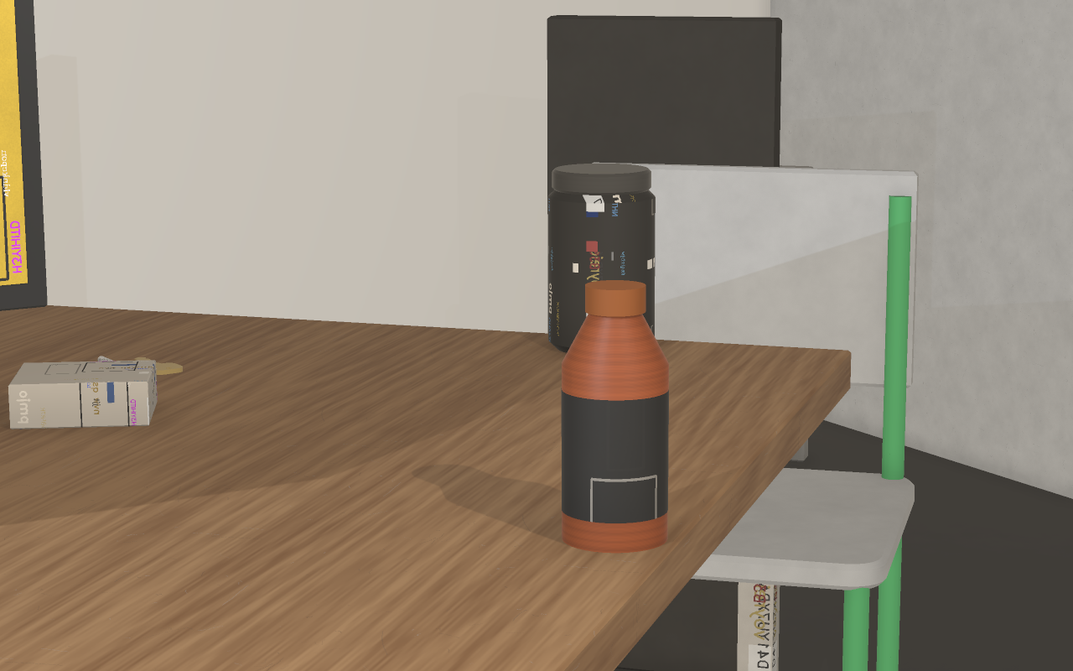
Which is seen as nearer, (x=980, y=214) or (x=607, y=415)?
(x=607, y=415)

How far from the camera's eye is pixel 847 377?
156.7 cm

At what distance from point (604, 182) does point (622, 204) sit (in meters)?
0.020

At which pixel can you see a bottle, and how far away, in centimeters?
[614,426], 106.5 centimeters

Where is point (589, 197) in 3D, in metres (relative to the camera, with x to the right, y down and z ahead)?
(0.037, -0.096, 1.533)

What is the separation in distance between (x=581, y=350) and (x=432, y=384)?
40.4 cm

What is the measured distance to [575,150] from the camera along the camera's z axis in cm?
331.5

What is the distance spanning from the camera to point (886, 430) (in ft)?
9.103

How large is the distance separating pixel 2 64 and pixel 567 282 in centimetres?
63.0

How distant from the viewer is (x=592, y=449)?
107.0cm

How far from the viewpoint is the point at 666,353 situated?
1.564 metres

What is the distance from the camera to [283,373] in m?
1.500

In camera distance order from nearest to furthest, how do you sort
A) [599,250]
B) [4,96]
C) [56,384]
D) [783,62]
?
[4,96]
[56,384]
[599,250]
[783,62]

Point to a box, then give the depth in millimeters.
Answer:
(83, 394), 1340 millimeters

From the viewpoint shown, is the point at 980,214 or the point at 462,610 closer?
the point at 462,610

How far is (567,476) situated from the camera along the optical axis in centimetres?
108.5

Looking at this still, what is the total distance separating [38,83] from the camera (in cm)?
430.9

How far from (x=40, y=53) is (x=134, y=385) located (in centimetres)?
310.1

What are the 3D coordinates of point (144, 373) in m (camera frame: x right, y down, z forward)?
(-0.244, 0.024, 1.366)
